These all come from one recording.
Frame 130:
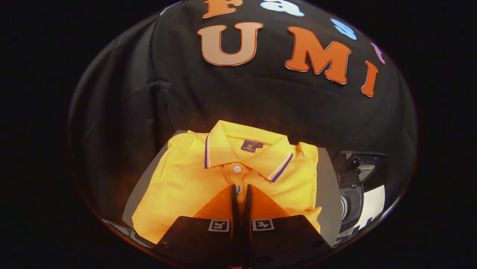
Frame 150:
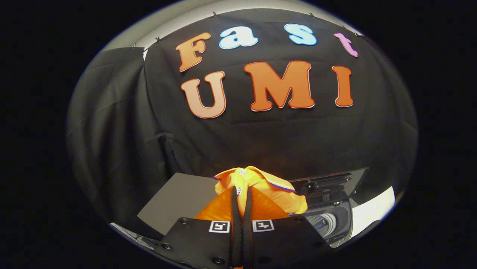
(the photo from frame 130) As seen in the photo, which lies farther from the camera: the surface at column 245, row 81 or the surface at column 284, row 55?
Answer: surface at column 245, row 81
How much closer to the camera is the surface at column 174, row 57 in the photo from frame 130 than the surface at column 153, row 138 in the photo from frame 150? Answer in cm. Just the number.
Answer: 24.3
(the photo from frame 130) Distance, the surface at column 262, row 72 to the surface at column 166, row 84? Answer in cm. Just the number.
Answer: 55.2
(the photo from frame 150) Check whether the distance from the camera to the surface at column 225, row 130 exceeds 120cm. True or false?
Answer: false
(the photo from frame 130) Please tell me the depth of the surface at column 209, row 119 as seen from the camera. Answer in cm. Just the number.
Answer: 74.4
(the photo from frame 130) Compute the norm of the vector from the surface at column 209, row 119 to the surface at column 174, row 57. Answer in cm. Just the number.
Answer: 51.9
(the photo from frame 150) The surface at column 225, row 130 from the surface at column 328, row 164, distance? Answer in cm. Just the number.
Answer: 80.1
